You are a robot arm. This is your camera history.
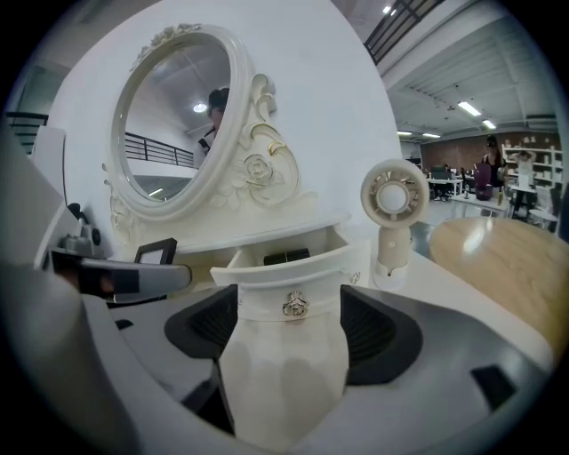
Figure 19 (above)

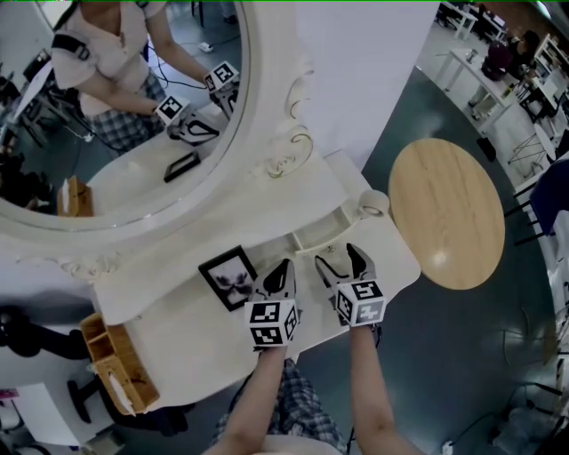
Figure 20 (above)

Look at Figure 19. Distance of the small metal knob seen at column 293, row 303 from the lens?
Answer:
0.132 metres
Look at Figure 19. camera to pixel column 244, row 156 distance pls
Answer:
0.260 metres
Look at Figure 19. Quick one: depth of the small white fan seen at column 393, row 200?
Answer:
0.113 metres
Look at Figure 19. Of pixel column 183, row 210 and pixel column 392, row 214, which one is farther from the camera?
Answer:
Pixel column 183, row 210
